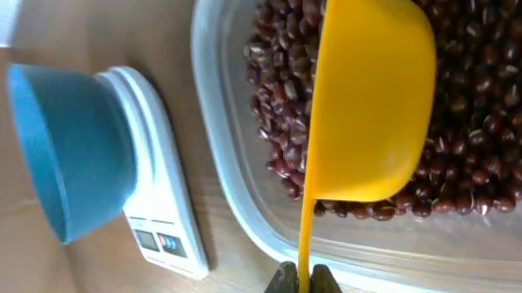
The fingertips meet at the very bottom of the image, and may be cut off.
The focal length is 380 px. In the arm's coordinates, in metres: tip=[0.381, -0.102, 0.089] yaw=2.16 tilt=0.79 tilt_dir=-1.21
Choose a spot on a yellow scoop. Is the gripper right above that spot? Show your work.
Yellow scoop: pixel (375, 79)
Where the gripper would land: (419, 213)
Offset right in the picture ≈ 0.001 m
Offset up in the picture ≈ 0.049 m
Picture right, in the arm's axes = (cos(yaw), sin(yaw)) = (cos(2.16), sin(2.16)) = (-0.556, 0.831)
Picture up, in the arm's axes = (-sin(yaw), cos(yaw)) = (-0.831, -0.556)
Move = offset right * picture right + offset up * picture up = 0.001 * (-0.556, 0.831) + 0.049 * (-0.831, -0.556) = (-0.041, -0.026) m
Goal = tip + move = (0.381, -0.102) + (-0.041, -0.026) = (0.340, -0.128) m
Distance to move = sqrt((-0.041)^2 + (-0.026)^2) = 0.049 m
Lined up (within 0.02 m)? 0.049 >= 0.02, so no
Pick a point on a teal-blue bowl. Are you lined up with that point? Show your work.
Teal-blue bowl: pixel (69, 114)
Where the gripper would land: (419, 213)
Offset right in the picture ≈ -0.282 m
Offset up in the picture ≈ 0.002 m
Picture right, in the arm's axes = (cos(yaw), sin(yaw)) = (cos(2.16), sin(2.16)) = (-0.556, 0.831)
Picture up, in the arm's axes = (-sin(yaw), cos(yaw)) = (-0.831, -0.556)
Move = offset right * picture right + offset up * picture up = -0.282 * (-0.556, 0.831) + 0.002 * (-0.831, -0.556) = (0.155, -0.235) m
Goal = tip + move = (0.381, -0.102) + (0.155, -0.235) = (0.536, -0.337) m
Distance to move = sqrt(0.155^2 + (-0.235)^2) = 0.282 m
Lined up (within 0.02 m)? 0.282 >= 0.02, so no
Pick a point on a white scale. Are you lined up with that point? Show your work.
White scale: pixel (158, 212)
Where the gripper would land: (419, 213)
Offset right in the picture ≈ -0.289 m
Offset up in the picture ≈ -0.107 m
Picture right, in the arm's axes = (cos(yaw), sin(yaw)) = (cos(2.16), sin(2.16)) = (-0.556, 0.831)
Picture up, in the arm's axes = (-sin(yaw), cos(yaw)) = (-0.831, -0.556)
Move = offset right * picture right + offset up * picture up = -0.289 * (-0.556, 0.831) + (-0.107) * (-0.831, -0.556) = (0.250, -0.181) m
Goal = tip + move = (0.381, -0.102) + (0.250, -0.181) = (0.631, -0.283) m
Distance to move = sqrt(0.250^2 + (-0.181)^2) = 0.309 m
Lined up (within 0.02 m)? 0.309 >= 0.02, so no
